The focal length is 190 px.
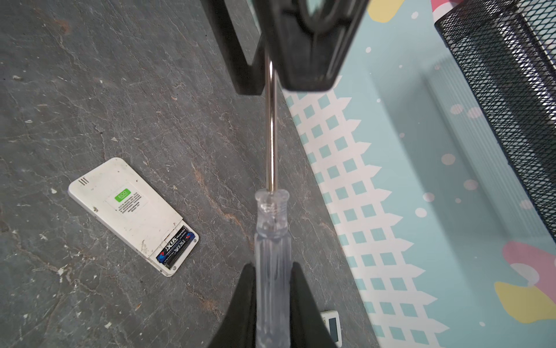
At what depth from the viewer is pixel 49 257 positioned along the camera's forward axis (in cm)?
17.7

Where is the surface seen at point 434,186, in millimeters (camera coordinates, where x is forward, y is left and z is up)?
(422, -350, -41)

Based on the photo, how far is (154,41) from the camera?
0.330 m

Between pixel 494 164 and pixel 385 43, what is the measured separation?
1.036ft

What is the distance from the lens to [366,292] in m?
0.543

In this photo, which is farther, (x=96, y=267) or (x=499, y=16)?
(x=499, y=16)

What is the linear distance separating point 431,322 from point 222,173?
1.892 ft

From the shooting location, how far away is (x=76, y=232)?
194 millimetres

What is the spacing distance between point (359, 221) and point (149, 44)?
23.12 inches

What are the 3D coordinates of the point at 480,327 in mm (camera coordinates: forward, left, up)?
(403, -428, -312)

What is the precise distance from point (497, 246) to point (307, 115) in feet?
1.589

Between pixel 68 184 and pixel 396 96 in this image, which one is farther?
pixel 396 96

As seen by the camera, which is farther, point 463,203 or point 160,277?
point 463,203

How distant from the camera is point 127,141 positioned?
0.831 ft

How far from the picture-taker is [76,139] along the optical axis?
0.716 feet

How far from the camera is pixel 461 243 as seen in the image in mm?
406

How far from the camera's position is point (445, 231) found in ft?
1.378

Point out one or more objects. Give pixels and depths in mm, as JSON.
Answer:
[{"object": "screwdriver", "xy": [272, 235], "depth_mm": 83}]
